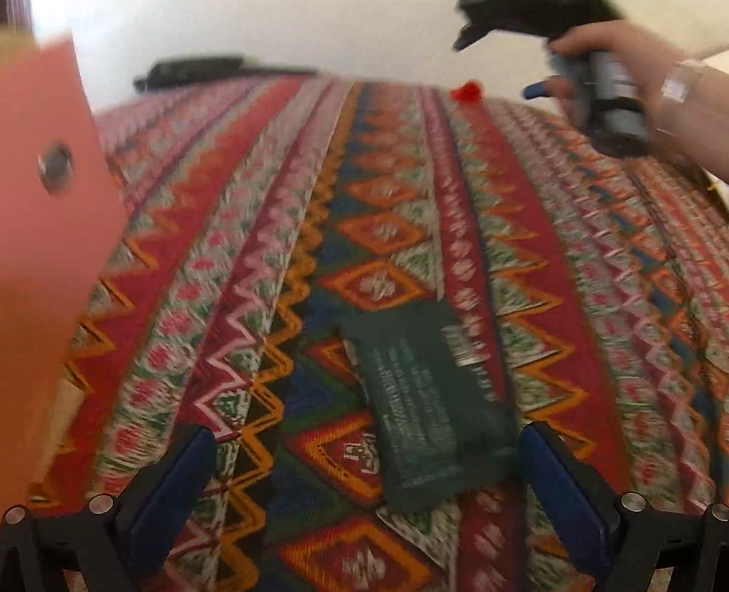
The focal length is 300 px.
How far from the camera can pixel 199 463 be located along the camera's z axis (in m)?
0.078

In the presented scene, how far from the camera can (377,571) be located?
7.0 centimetres

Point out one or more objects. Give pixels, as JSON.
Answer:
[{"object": "salmon-orange container wall", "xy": [37, 231]}, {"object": "dark green sachet", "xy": [419, 403]}, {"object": "patterned cloth", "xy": [370, 207]}]

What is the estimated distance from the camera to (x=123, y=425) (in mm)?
94

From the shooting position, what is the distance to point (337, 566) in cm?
7.1

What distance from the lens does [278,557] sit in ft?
0.233

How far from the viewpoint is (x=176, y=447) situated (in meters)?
0.073

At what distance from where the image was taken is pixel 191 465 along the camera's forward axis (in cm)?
7.3

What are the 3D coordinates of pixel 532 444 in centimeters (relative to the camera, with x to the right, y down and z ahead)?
(5.7, 4.9, 8.2)

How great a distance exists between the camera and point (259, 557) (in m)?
0.070
